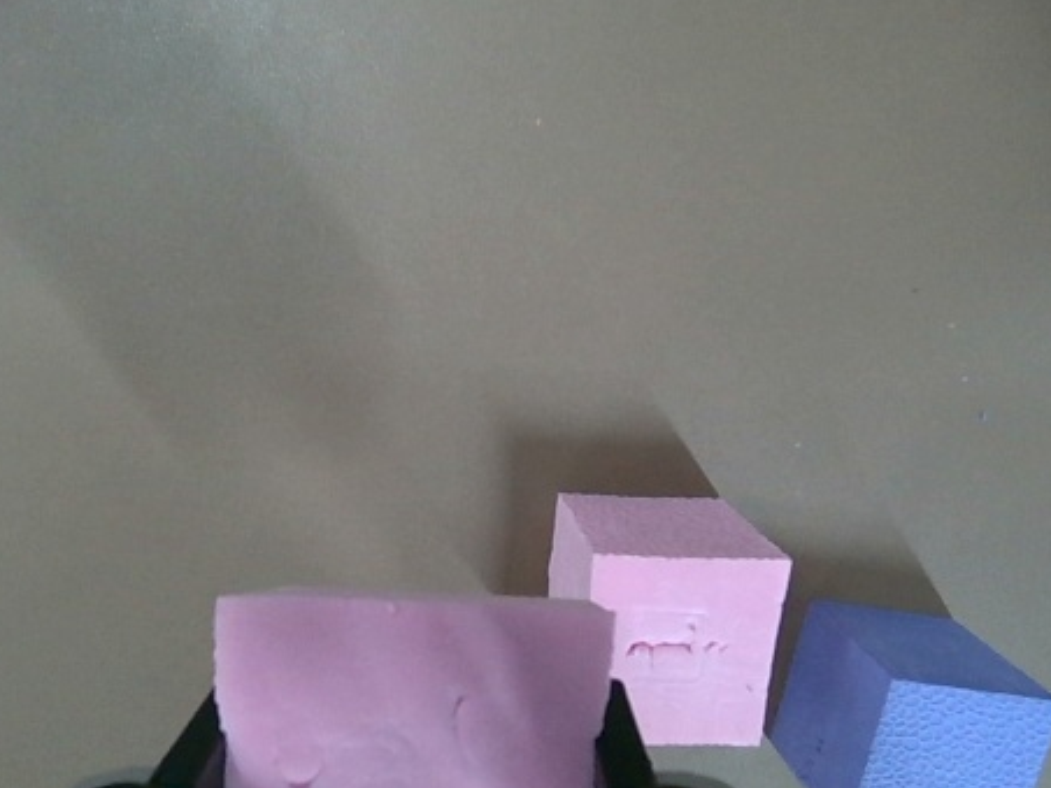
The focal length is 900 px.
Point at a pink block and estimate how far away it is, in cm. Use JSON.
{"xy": [691, 579], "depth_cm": 26.6}
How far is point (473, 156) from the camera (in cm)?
29.2
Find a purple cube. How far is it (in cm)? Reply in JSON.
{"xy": [910, 728], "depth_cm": 28.2}
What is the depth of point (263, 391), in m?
0.303
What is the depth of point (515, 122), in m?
0.291
